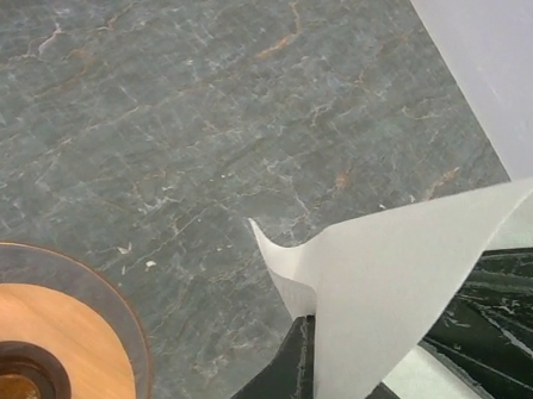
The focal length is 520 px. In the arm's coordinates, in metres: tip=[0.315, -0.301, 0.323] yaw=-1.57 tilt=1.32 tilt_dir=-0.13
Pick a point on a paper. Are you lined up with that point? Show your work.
Paper: pixel (373, 276)
Where the gripper would land if it went straight down: (318, 329)
Gap right in the image ≈ -0.006 m (measured in the arm's xy plane; from this camera angle, the point appears right of the landing spot)
Gap up in the image ≈ 0.000 m
Image right, in the arm's axes = (cos(yaw), sin(yaw)) = (cos(-1.57), sin(-1.57)) = (0.001, -1.000)
Image up, in the arm's axes = (-sin(yaw), cos(yaw)) = (1.000, 0.001)
Move = gap right × image right + gap up × image up = -0.006 × (0.001, -1.000) + 0.000 × (1.000, 0.001) = (0.000, 0.006) m
Goal = tip + move = (0.315, -0.301) + (0.000, 0.006) = (0.315, -0.295) m
Length of the move = √(0.000² + 0.006²) = 0.006 m
Lined up (within 0.02 m)? 0.006 < 0.02, so yes
